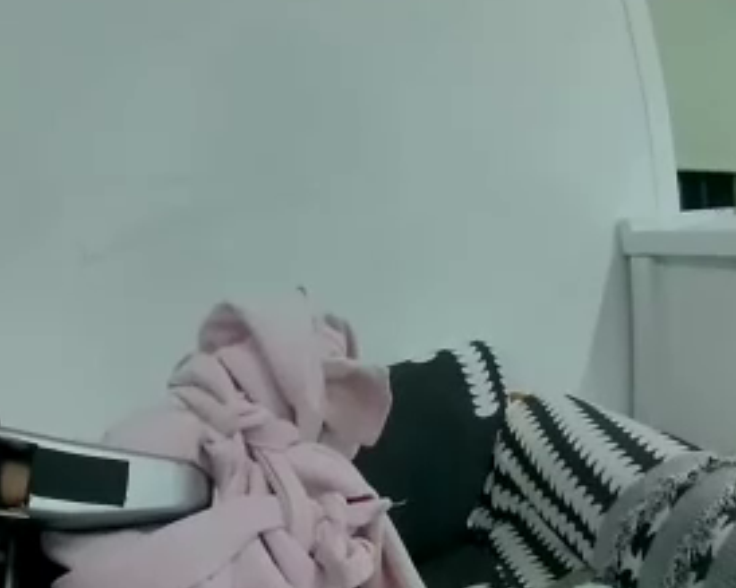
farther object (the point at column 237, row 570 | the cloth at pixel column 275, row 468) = cloth at pixel column 275, row 468
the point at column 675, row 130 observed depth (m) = 0.983
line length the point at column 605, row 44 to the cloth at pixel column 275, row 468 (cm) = 98.5
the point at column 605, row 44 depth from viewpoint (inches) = 29.0
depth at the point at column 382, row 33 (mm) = 627
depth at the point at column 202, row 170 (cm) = 57.6
